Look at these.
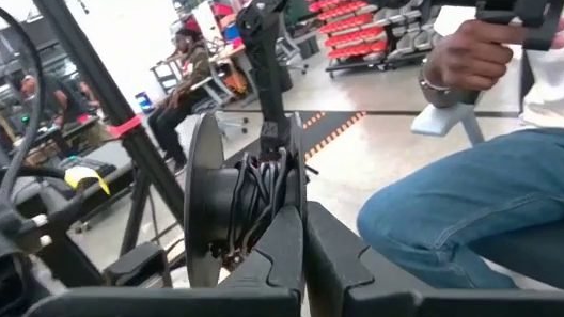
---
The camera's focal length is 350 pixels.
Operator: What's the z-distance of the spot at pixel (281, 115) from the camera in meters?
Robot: ~0.75 m
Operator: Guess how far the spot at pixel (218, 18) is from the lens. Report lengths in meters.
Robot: ~4.84 m
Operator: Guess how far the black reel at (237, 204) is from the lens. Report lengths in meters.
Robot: ~0.12 m
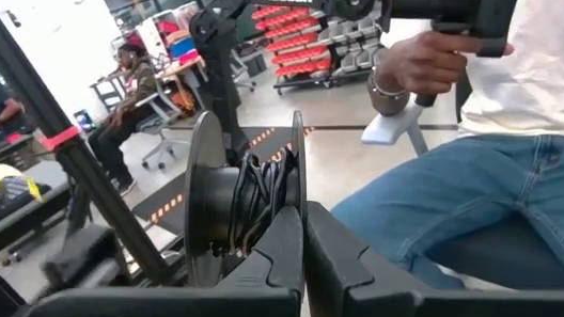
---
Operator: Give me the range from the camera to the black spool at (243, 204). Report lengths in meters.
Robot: ~0.12 m
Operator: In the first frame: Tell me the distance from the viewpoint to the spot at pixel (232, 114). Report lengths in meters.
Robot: ~4.23 m
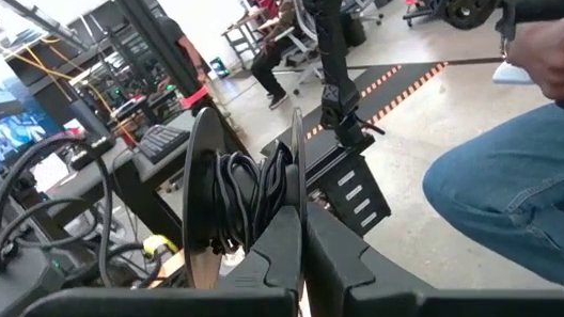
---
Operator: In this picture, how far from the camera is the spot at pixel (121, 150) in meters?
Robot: ~1.20 m
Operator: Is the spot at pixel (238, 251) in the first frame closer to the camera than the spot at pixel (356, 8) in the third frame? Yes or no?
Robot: yes
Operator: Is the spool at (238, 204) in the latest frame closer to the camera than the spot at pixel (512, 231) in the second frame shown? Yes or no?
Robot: yes
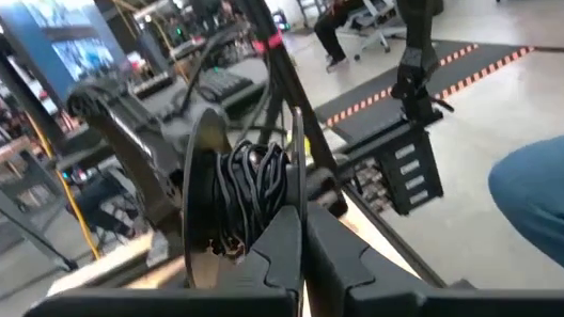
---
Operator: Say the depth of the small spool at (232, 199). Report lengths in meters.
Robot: ~0.13 m
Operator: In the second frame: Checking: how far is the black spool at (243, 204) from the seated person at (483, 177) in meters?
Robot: ~0.74 m
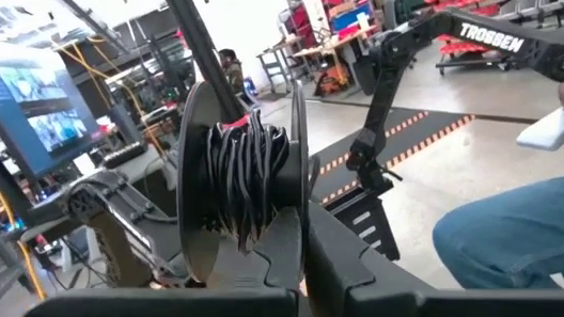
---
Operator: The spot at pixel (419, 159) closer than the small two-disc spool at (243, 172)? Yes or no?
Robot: no
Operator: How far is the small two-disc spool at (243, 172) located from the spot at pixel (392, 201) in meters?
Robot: ~2.19 m
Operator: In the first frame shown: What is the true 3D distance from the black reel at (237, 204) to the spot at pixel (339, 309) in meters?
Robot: ~0.06 m
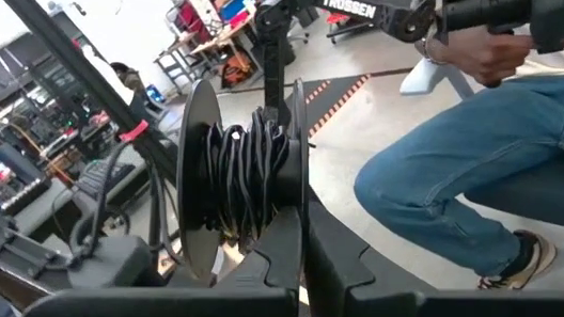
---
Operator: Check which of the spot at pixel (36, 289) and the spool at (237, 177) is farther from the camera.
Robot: the spot at pixel (36, 289)
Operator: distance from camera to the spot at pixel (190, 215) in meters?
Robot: ~0.12 m
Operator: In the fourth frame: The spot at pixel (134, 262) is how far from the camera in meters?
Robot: ~0.79 m
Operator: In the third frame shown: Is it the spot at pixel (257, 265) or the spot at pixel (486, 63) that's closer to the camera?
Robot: the spot at pixel (257, 265)
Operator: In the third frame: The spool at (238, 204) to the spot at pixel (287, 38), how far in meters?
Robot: ~3.93 m
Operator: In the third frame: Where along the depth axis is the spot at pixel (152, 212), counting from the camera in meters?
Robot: ~1.08 m
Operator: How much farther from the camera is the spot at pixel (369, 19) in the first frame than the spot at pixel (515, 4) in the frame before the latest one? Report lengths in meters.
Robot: 0.52 m
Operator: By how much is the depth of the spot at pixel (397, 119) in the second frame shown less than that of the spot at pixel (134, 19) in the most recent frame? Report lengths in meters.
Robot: 4.22 m
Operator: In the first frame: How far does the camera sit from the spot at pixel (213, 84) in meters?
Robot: ~3.78 m
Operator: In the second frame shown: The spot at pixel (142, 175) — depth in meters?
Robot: ~3.57 m
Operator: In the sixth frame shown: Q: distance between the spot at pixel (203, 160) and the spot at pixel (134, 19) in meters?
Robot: ~5.83 m
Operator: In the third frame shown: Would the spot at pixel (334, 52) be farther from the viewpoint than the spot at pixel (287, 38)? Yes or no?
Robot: no
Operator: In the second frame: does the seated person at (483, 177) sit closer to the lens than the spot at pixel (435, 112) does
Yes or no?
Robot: yes
